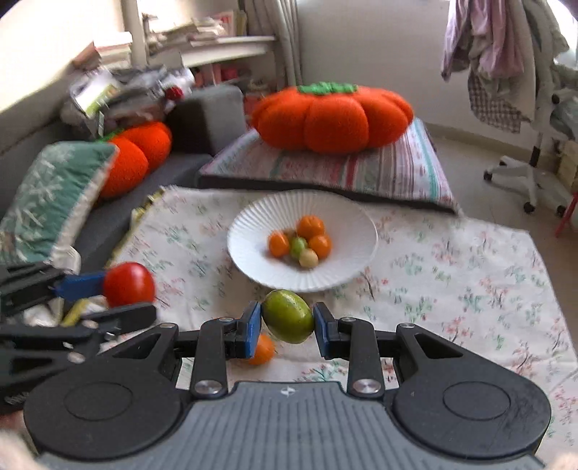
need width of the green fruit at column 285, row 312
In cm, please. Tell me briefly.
Something like 3.0cm.
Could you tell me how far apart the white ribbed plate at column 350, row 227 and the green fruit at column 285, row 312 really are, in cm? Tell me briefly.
Looks like 29.1cm.
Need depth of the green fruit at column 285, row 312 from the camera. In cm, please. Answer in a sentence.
The camera is 13.1cm from the green fruit at column 285, row 312.
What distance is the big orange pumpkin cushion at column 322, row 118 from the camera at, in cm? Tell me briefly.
About 44.8cm from the camera.
